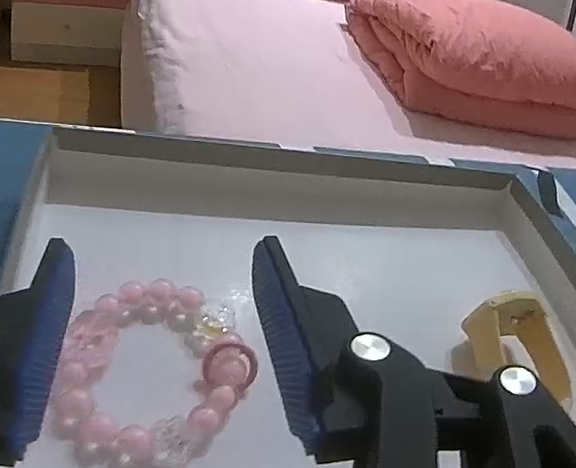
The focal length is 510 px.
**Question:** Do you think the spot at (190, 194) or the spot at (358, 405) is closer to the camera?
**Answer:** the spot at (358, 405)

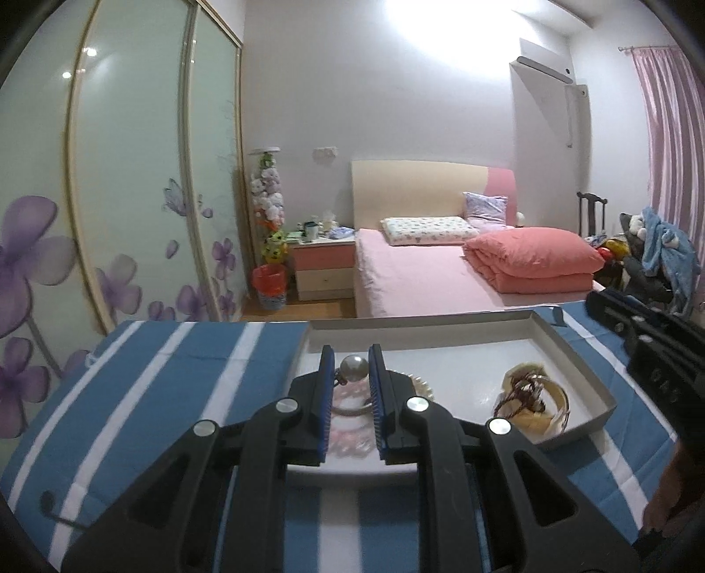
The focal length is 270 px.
**Question:** Do you think the spot at (308, 322) or the spot at (528, 474) is closer to the camera?
**Answer:** the spot at (528, 474)

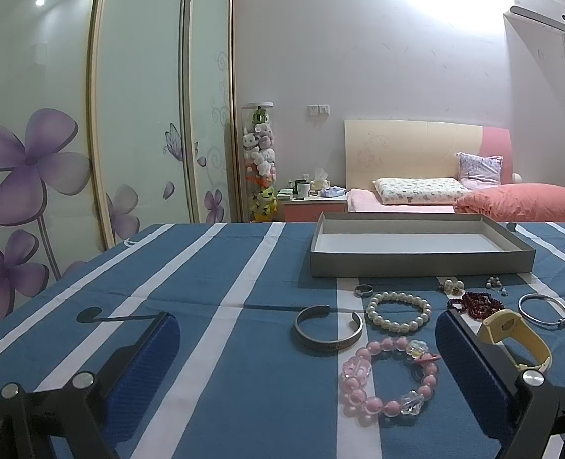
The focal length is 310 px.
**Question:** Do you think the spot at (528, 211) or the spot at (400, 168) is closer to the camera?
**Answer:** the spot at (528, 211)

